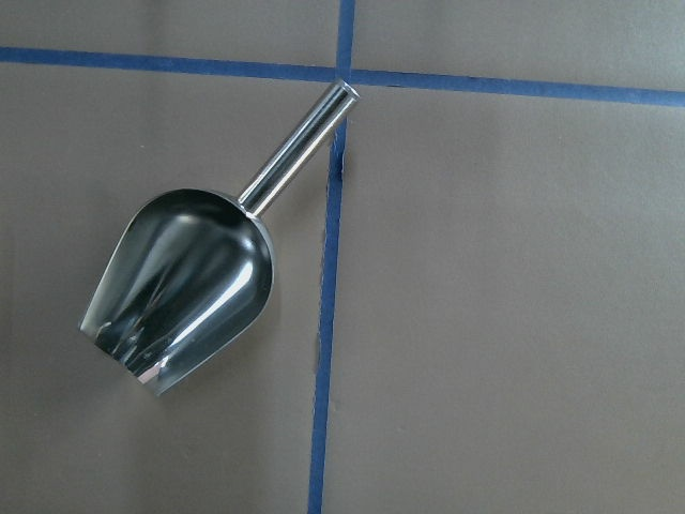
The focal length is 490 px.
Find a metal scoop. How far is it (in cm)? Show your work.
Location: (186, 283)
Endpoints: (118, 360), (346, 85)
Size in pixels = sqrt((346 - 118)^2 + (360 - 85)^2) = 357 px
True size: about 22.9 cm
Distance = focal length * true size / size in pixels = 490 * 22.9 / 357 = 31.4 cm
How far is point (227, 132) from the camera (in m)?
0.339
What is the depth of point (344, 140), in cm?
34.0
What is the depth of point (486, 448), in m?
0.352
